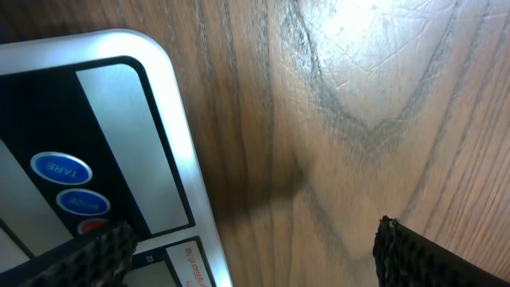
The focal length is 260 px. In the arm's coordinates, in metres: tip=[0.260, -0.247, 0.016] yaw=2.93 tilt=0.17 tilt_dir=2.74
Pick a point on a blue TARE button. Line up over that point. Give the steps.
Blue TARE button: at (61, 168)
Spot straight below the gripper: (244, 188)
Error right in the picture ≈ -0.059 m
Error up in the picture ≈ 0.030 m
Picture right, in the arm's axes = (cos(yaw), sin(yaw)) = (cos(2.93), sin(2.93)) = (-0.978, 0.210)
Picture up, in the arm's axes = (-sin(yaw), cos(yaw)) = (-0.210, -0.978)
Move = error right × picture right + error up × picture up = -0.059 × (-0.978, 0.210) + 0.030 × (-0.210, -0.978) = (0.051, -0.042) m
New position = tip + move = (0.260, -0.247) + (0.051, -0.042) = (0.311, -0.289) m
Distance to move = √(0.051² + (-0.042)²) = 0.066 m
Already lined up (within 0.02 m)? 0.066 ≥ 0.02, so no
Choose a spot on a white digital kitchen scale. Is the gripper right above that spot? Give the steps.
White digital kitchen scale: at (185, 152)
Spot straight below the gripper: (244, 188)
Error right in the picture ≈ -0.022 m
Error up in the picture ≈ 0.029 m
Picture right, in the arm's axes = (cos(yaw), sin(yaw)) = (cos(2.93), sin(2.93)) = (-0.978, 0.210)
Picture up, in the arm's axes = (-sin(yaw), cos(yaw)) = (-0.210, -0.978)
Move = error right × picture right + error up × picture up = -0.022 × (-0.978, 0.210) + 0.029 × (-0.210, -0.978) = (0.015, -0.033) m
New position = tip + move = (0.260, -0.247) + (0.015, -0.033) = (0.275, -0.280) m
Distance to move = √(0.015² + (-0.033)²) = 0.036 m
Lined up (within 0.02 m)? 0.036 ≥ 0.02, so no
